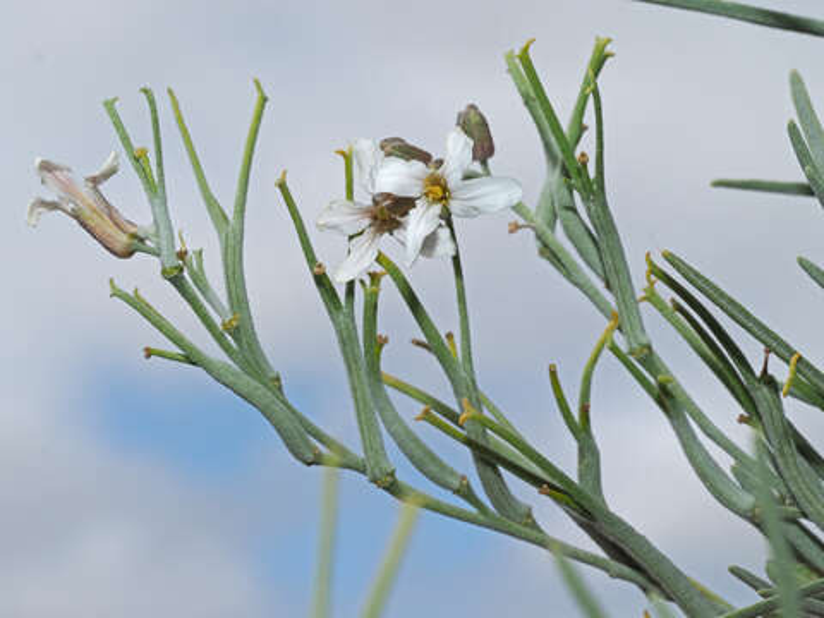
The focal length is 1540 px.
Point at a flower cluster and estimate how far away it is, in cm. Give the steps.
Position in the image: (412, 199)
Edge pixels: (321, 229), (512, 179)
Apparent span = √((512 - 321)² + (229 - 179)²) = 197 px
Physical span ≈ 2.2 cm
Distance = focal length × physical span / apparent span = 1540 × 2.2 / 197 = 17.2 cm
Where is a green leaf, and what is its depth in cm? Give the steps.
Position in the image: (764, 186)
Edge pixels: (711, 182), (811, 189)
Apparent span = √((811 - 711)² + (189 - 182)²) = 100 px
Physical span ≈ 1.1 cm
Distance = focal length × physical span / apparent span = 1540 × 1.1 / 100 = 16.9 cm
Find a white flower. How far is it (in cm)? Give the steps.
Position in the image: (443, 191)
Edge pixels: (378, 191), (515, 181)
Apparent span = √((515 - 378)² + (191 - 181)²) = 137 px
Physical span ≈ 1.5 cm
Distance = focal length × physical span / apparent span = 1540 × 1.5 / 137 = 16.9 cm
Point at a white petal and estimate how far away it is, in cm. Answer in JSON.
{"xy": [484, 196], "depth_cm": 17.2}
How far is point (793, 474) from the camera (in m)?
0.16
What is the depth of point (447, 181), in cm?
17.3
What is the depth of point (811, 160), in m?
0.16
